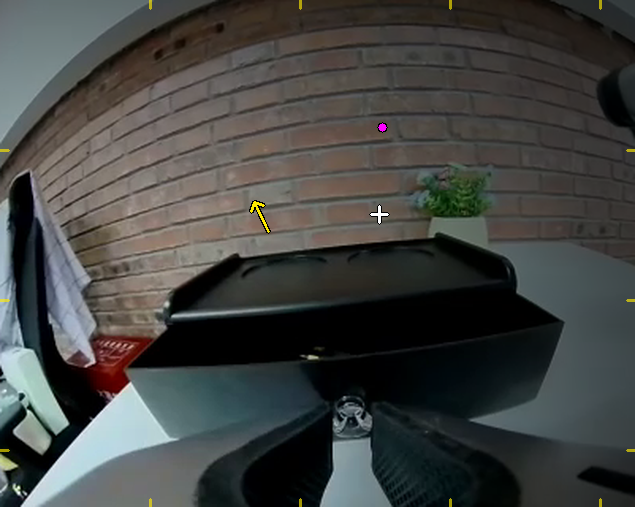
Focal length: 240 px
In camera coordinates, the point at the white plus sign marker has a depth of 548 mm.
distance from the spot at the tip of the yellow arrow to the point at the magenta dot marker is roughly 345 mm
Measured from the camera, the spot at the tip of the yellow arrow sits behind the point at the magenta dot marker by 83 mm.
